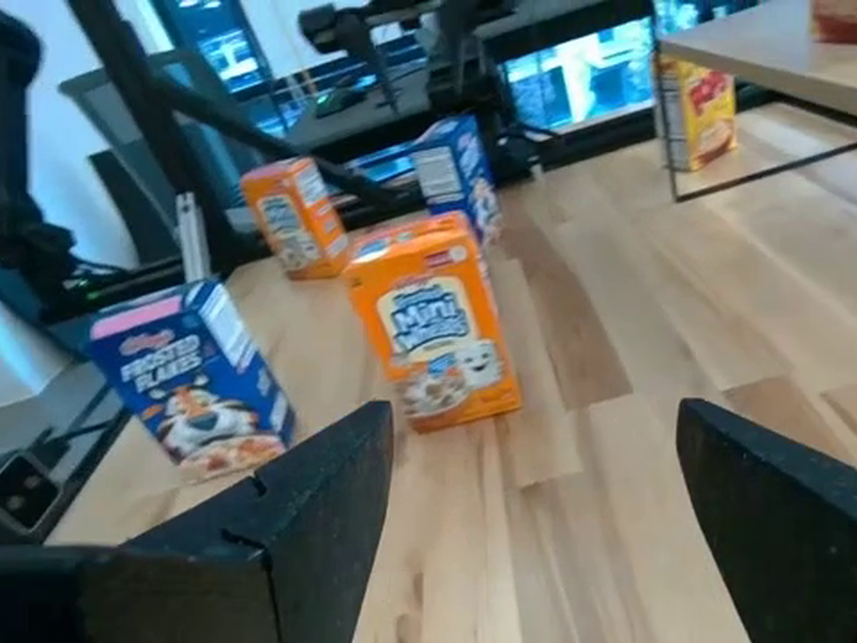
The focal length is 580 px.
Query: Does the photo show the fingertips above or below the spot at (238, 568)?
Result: above
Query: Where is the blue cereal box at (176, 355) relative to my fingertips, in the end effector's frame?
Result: left by 197 mm / down by 84 mm / forward by 220 mm
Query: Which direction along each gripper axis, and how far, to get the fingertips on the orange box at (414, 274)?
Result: left by 51 mm / down by 31 mm / forward by 208 mm
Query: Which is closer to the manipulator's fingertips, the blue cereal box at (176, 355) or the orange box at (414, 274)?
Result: the orange box
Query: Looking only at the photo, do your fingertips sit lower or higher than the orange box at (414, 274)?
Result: lower
